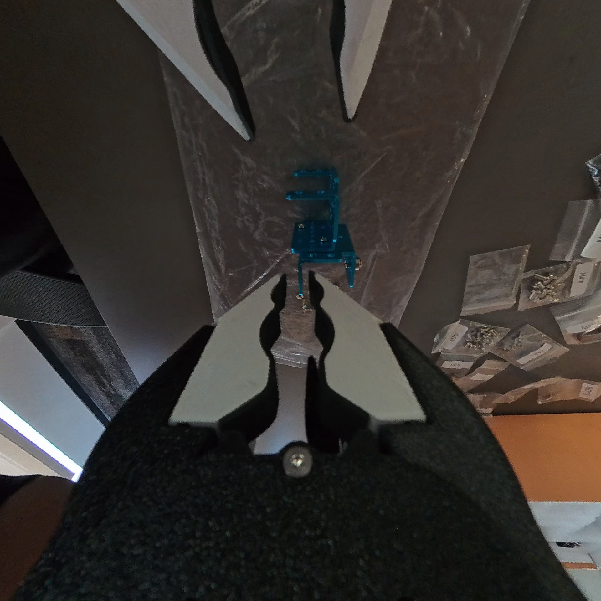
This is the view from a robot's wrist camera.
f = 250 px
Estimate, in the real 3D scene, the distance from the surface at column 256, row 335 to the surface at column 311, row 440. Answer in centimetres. 32.5 cm or so.
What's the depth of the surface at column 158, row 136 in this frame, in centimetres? 15.6 cm or so.
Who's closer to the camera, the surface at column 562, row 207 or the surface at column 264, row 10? That would be the surface at column 264, row 10.
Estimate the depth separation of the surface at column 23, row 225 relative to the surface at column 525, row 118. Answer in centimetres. 4.9 cm.
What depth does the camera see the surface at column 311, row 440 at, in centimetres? 35.5 cm from the camera.
